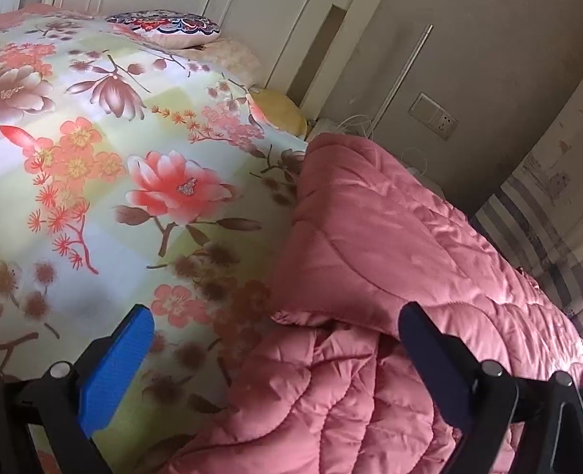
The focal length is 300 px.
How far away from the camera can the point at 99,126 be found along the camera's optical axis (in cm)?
17.9

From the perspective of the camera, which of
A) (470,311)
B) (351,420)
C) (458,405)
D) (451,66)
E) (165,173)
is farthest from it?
(451,66)

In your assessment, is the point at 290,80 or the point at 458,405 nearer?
the point at 458,405

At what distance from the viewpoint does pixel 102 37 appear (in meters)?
0.221

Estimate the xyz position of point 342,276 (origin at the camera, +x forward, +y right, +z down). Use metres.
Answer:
(0.139, 0.024, 0.019)

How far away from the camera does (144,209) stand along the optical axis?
18.1 centimetres

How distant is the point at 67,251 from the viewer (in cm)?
13.3

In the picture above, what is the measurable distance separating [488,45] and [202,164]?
104.6 centimetres

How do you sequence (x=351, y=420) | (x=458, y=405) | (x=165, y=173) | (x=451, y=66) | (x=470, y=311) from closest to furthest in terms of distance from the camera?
(x=458, y=405) → (x=351, y=420) → (x=470, y=311) → (x=165, y=173) → (x=451, y=66)

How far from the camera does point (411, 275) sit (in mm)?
148

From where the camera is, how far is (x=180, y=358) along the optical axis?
0.131m

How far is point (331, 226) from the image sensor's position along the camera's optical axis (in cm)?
15.8

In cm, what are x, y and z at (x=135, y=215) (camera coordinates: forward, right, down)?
(17.4, -10.0, -1.3)

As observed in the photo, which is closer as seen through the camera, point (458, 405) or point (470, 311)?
point (458, 405)

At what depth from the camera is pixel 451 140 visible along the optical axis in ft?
3.065

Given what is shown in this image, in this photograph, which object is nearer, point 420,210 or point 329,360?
point 329,360

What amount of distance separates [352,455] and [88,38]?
1.316ft

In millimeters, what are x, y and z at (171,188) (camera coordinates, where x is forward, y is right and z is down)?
(205, -87, -35)

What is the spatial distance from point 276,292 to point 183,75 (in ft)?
0.855

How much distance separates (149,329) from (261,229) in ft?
0.419

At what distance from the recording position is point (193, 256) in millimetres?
177

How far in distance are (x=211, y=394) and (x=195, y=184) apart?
0.508 ft

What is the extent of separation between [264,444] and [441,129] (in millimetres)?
1092
